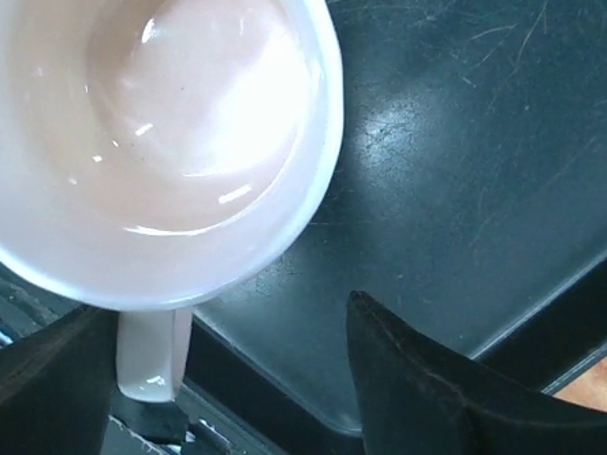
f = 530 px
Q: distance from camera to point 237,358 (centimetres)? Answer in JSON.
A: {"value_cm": 21.7}
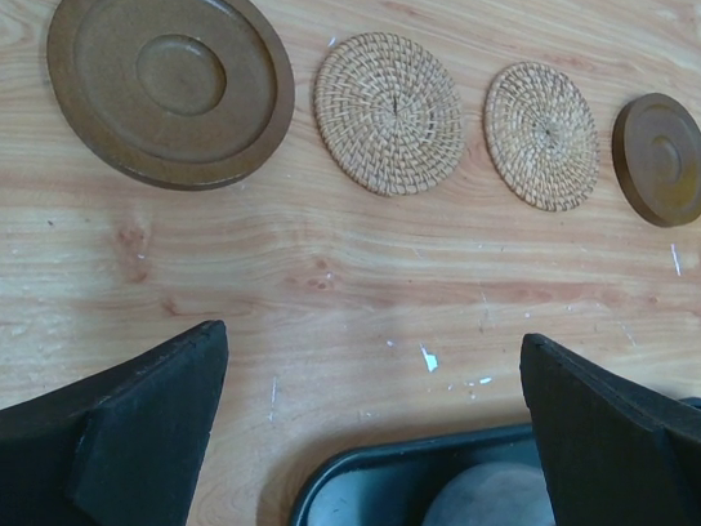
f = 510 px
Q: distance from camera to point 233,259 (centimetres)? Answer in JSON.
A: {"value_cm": 25.0}
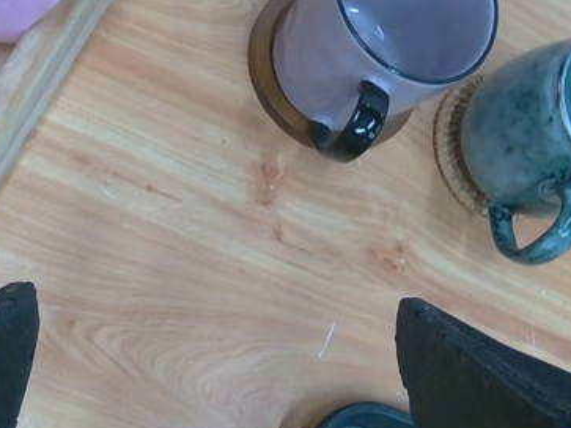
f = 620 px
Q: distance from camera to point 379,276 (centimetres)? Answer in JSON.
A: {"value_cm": 36.8}
